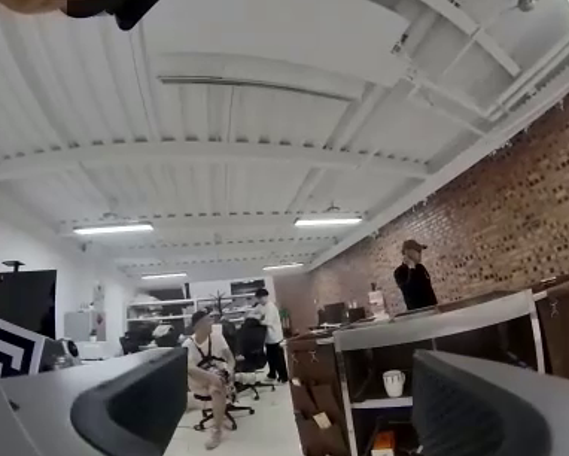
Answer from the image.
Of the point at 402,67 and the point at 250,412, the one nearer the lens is the point at 402,67.
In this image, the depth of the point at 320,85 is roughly 4.7 ft.
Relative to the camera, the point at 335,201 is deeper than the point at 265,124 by 5.9 ft.
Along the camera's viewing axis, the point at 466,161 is 7.8 ft out.
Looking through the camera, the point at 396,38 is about 3.5 ft away.
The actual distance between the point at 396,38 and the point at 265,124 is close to 4.5 ft.
